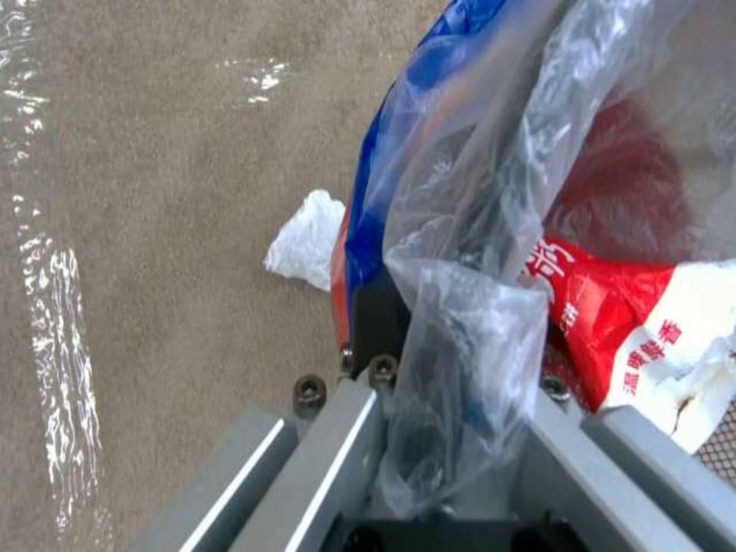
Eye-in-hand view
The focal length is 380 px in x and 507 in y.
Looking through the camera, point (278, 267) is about 16.2 in away.
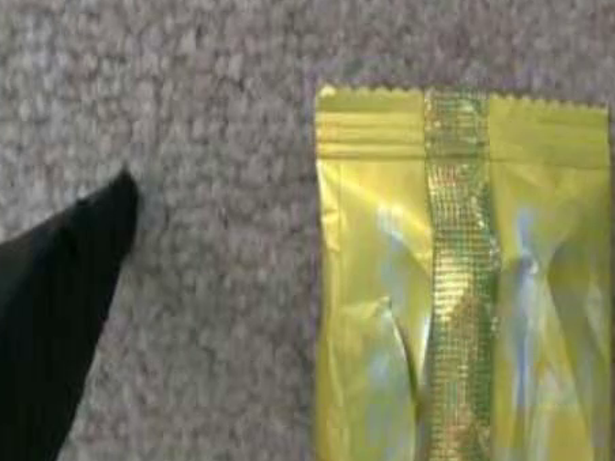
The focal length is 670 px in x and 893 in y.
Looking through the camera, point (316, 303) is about 5.2 in away.
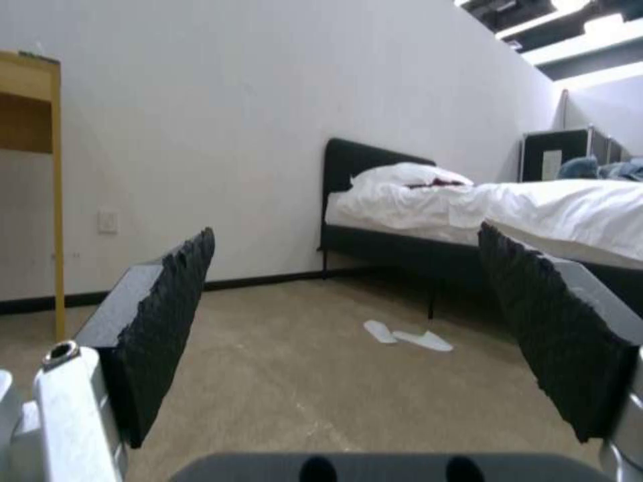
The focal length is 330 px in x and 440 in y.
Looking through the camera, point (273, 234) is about 92.0 in away.
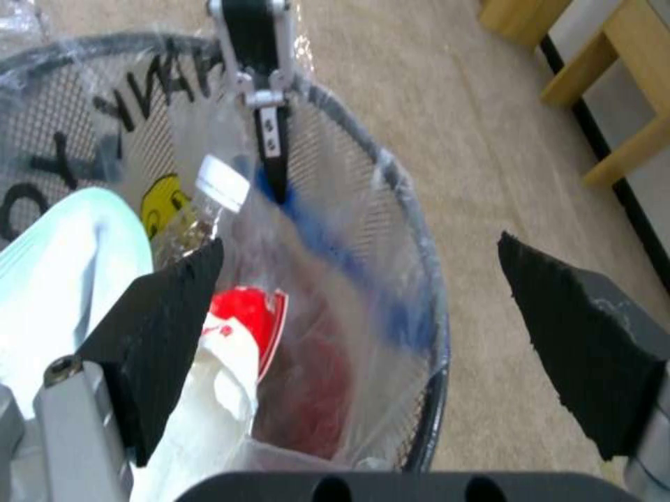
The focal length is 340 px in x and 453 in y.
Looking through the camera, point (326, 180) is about 9.9 in away.
